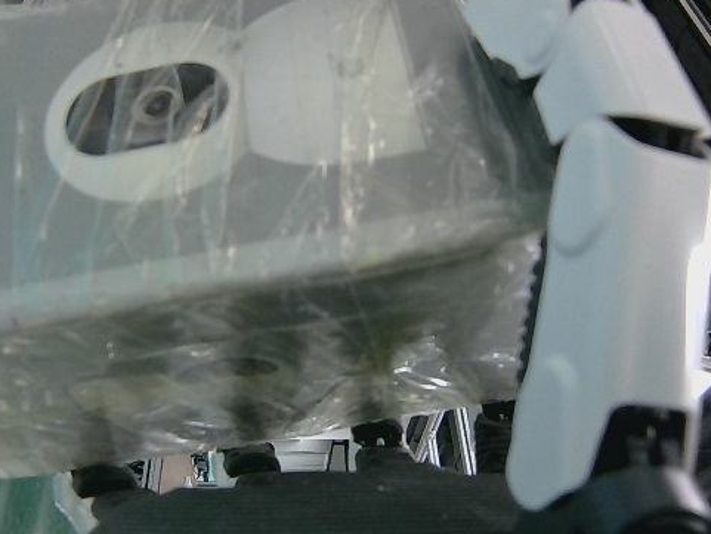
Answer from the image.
camera depth of the box @ (207, 184): 133 millimetres
true distance the spot at (594, 79) to the box @ (207, 184): 72 millimetres
relative depth the spot at (422, 147) wrt the spot at (594, 79): 28 millimetres
camera range to the spot at (327, 169): 130 millimetres
Distance (the spot at (677, 281), the spot at (327, 169)): 65 millimetres
distance to the spot at (238, 222) minus distance to the spot at (677, 281): 38 millimetres
the spot at (464, 485) distance to camera: 116 millimetres
the spot at (36, 343) distance from lens: 134 millimetres
